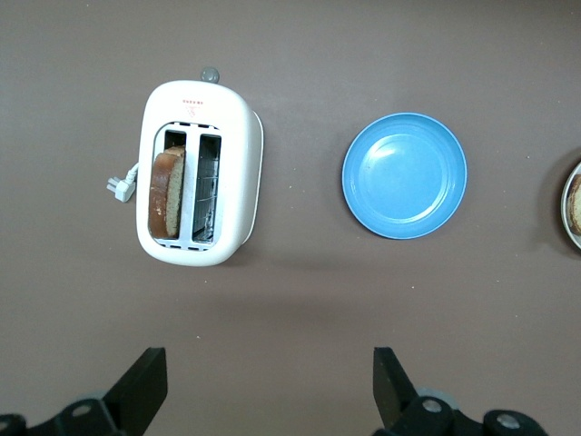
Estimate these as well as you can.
which direction does the toaster have to move sideways to be centered in the pic?
A: right
B: left
A
Identify the direction, left or right, in which the slice must move to be horizontally centred in the picture.
A: right
B: left
A
can you tell me if the slice is down or up from the toaster in the picture?
A: up
B: down
B
